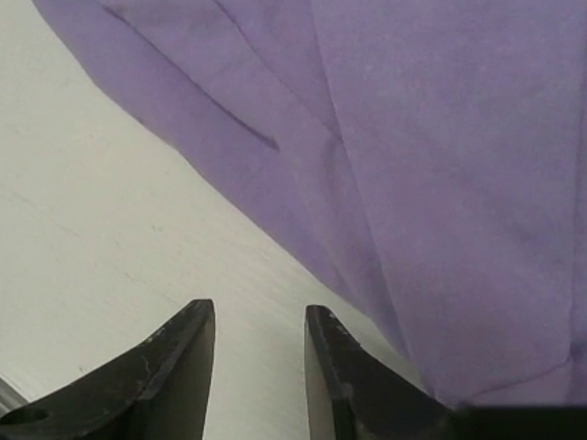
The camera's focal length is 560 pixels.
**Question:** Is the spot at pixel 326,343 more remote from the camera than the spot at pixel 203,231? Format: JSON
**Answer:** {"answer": false}

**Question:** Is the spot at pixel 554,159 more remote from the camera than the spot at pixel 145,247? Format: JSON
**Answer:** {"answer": false}

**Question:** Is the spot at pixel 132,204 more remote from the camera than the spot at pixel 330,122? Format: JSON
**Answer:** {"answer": true}

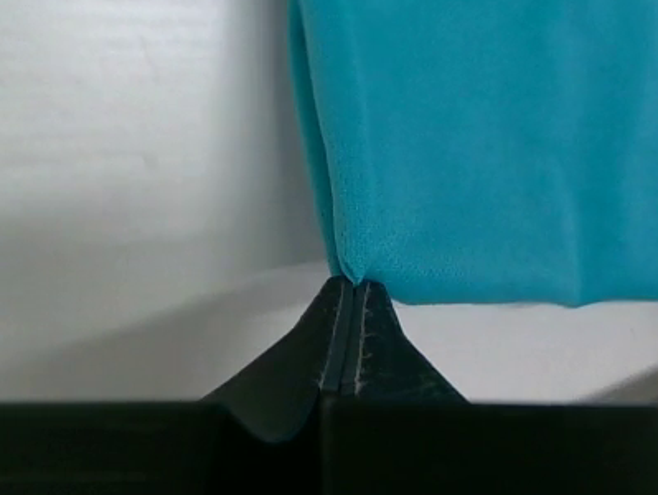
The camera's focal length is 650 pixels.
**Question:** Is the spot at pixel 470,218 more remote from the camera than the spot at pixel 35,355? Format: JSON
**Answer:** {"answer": true}

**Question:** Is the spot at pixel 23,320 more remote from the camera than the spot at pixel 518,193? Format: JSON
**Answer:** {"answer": false}

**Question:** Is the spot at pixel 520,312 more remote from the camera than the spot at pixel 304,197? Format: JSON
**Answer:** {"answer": true}

